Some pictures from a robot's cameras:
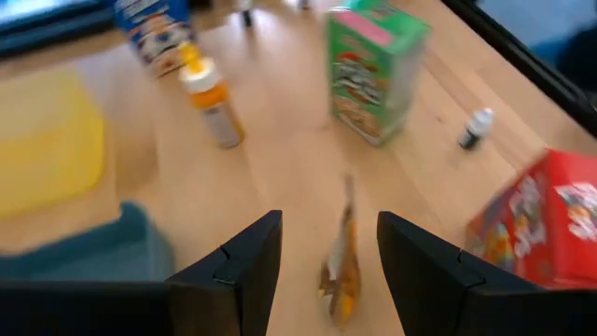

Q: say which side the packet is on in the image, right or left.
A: left
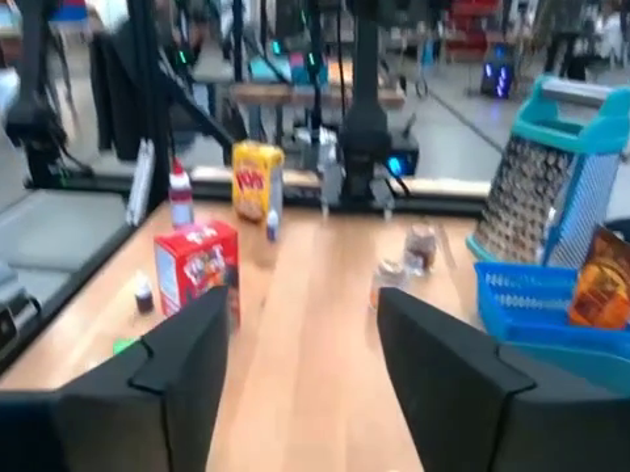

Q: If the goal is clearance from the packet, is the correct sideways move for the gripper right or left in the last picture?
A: left
